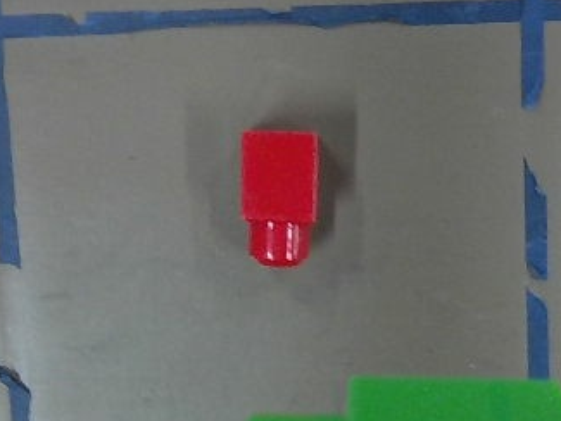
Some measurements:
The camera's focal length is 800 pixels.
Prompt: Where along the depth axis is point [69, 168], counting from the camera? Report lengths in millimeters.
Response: 363

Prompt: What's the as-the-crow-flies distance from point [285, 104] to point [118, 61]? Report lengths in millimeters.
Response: 75

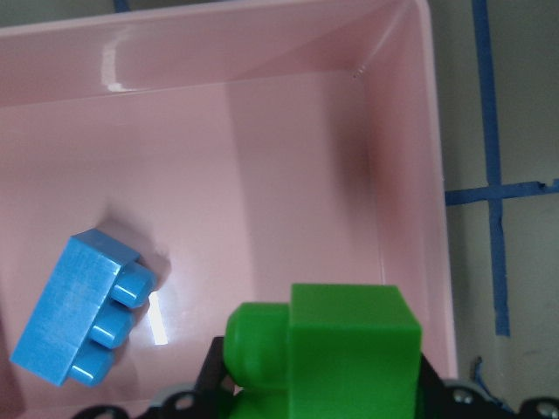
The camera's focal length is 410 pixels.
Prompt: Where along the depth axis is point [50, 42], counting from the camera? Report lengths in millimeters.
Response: 190

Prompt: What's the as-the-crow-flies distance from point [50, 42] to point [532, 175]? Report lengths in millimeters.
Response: 303

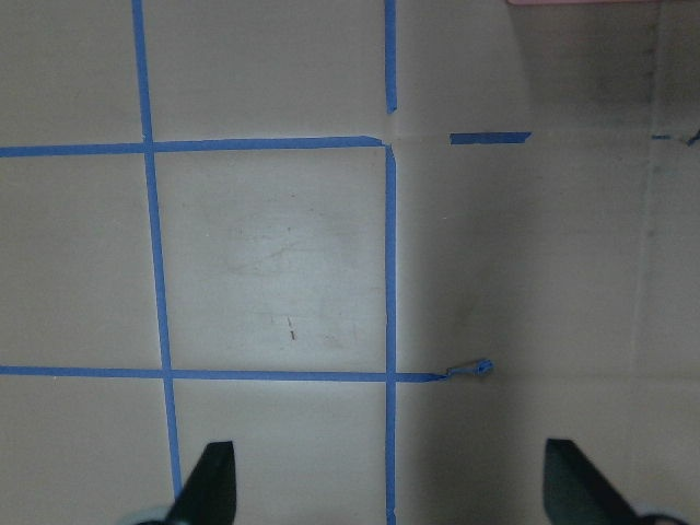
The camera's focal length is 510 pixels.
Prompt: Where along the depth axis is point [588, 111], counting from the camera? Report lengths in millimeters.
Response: 461

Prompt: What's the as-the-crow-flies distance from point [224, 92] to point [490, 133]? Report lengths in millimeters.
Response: 255

